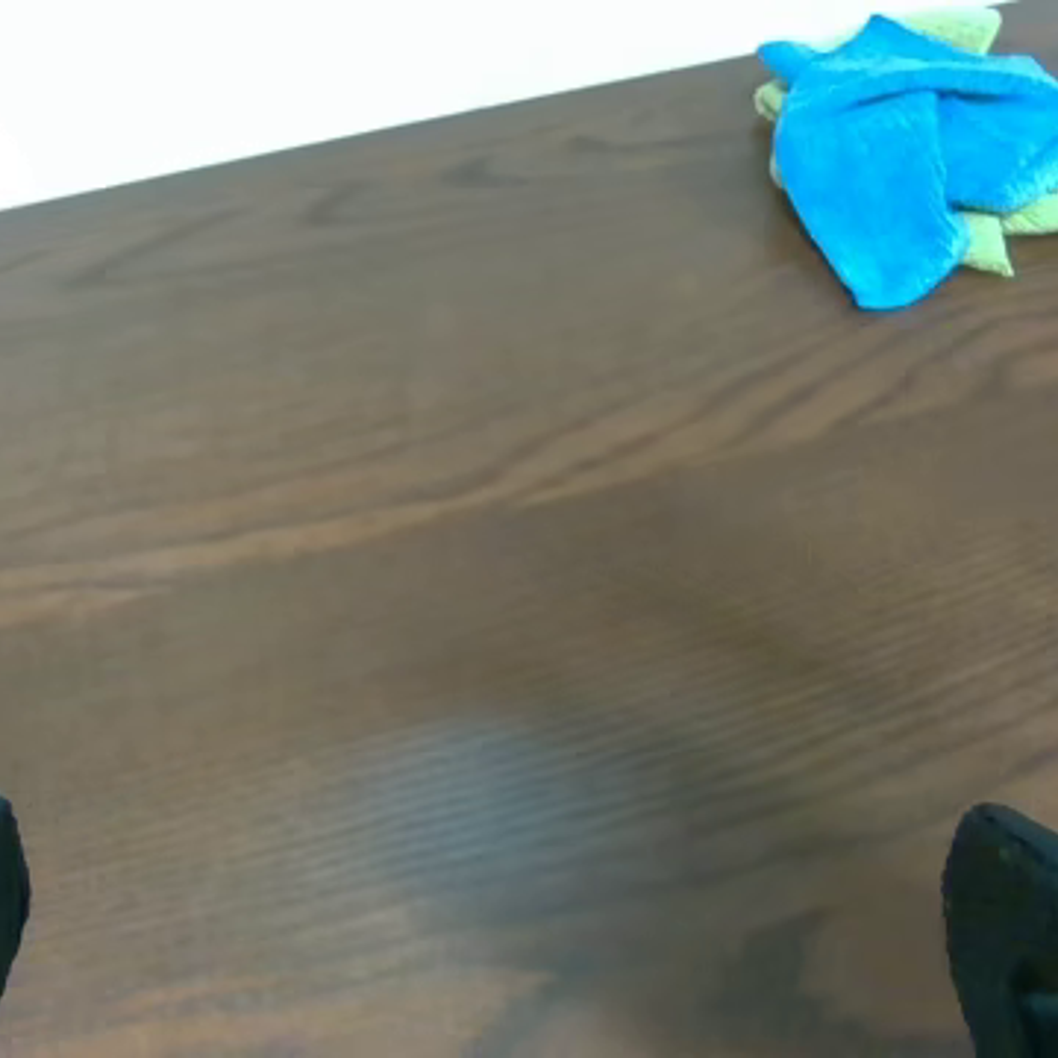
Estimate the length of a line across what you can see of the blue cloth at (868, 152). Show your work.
True span: about 13.1 cm
Edge pixels: (796, 207), (995, 56)
Span in pixels = sqrt((995 - 796)^2 + (207 - 56)^2) = 250 px
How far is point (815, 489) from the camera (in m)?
0.383
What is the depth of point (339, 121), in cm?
62.0
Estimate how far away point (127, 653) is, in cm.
36.5
